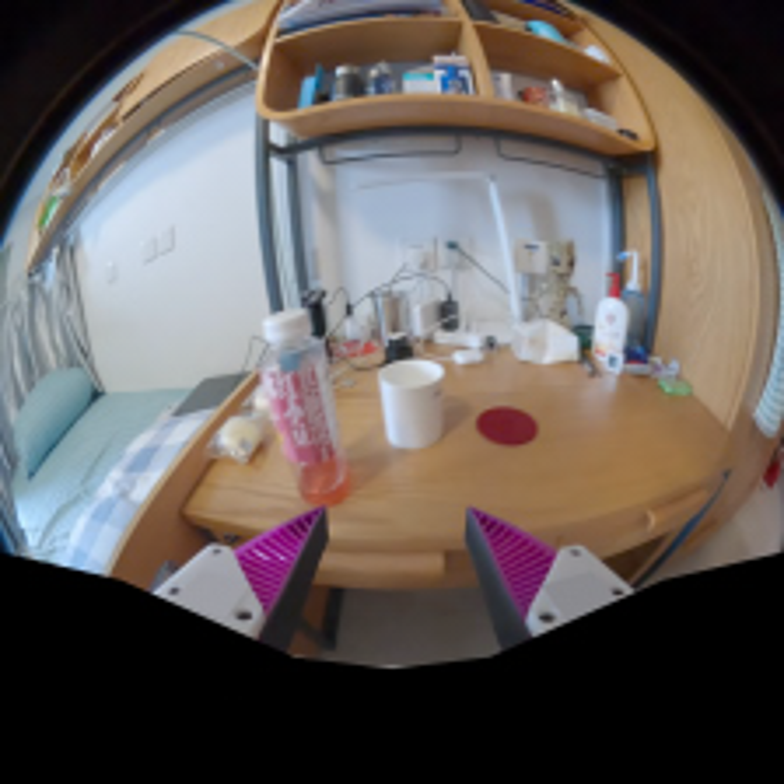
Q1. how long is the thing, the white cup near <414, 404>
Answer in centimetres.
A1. around 10.6 centimetres

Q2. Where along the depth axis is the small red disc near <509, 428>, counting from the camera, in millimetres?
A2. around 382 millimetres

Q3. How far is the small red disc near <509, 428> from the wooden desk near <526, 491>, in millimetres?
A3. around 113 millimetres

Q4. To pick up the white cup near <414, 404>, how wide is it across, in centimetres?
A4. around 6.7 centimetres

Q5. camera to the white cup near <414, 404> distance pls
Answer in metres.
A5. around 0.332 metres

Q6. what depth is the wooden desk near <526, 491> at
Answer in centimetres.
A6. around 28.4 centimetres

